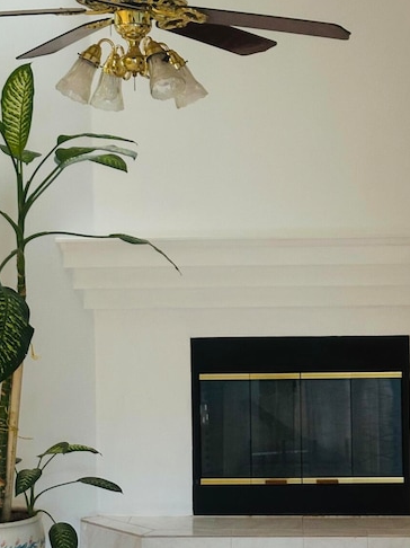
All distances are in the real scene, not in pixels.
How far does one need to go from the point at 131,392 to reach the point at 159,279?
0.51 m

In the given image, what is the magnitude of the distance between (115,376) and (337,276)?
103cm

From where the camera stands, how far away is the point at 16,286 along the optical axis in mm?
4468

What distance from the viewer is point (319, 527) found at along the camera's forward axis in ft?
14.6

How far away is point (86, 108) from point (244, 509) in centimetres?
180

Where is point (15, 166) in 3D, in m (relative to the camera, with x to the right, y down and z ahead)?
(-0.69, -0.39, 4.05)

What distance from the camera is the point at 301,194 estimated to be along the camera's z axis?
4609 mm

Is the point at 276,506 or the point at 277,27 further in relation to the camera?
the point at 276,506

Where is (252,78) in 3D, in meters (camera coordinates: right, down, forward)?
(0.20, -0.82, 4.62)

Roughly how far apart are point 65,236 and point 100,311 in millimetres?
362

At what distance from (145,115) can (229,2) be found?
0.59 metres

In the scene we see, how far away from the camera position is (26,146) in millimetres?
4440

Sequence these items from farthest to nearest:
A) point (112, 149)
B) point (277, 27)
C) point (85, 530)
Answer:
1. point (85, 530)
2. point (112, 149)
3. point (277, 27)

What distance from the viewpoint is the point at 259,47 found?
8.03 ft

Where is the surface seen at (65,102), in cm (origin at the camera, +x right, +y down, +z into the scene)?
(-58, -71, 460)

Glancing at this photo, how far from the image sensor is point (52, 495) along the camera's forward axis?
4.61 m

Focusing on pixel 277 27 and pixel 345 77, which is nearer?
pixel 277 27

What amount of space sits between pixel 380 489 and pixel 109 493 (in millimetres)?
1134

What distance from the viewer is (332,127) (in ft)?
15.0

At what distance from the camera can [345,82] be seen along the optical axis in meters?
4.57

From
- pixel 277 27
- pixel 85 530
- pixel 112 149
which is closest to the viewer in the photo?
pixel 277 27

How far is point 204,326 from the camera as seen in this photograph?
467 cm
